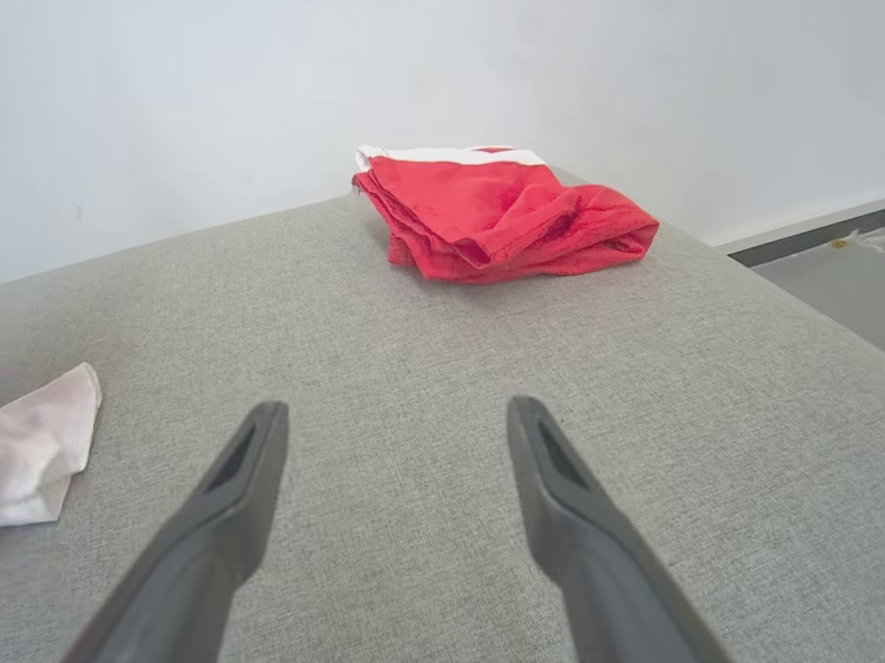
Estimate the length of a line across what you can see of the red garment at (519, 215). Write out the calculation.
True span ≈ 16.5 cm
Opposite edges: (382, 214), (651, 217)
Apparent span = √((651 - 382)² + (217 - 214)²) = 269 px
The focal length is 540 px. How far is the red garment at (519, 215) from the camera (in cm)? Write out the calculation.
Distance from the camera = focal length · true span / apparent span = 540 · 16.5 / 269 = 33.1 cm
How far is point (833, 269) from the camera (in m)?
0.877
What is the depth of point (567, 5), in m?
0.612
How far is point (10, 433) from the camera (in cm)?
24.4
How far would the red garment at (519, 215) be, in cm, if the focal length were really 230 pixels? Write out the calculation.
Distance from the camera = focal length · true span / apparent span = 230 · 16.5 / 269 = 14.1 cm
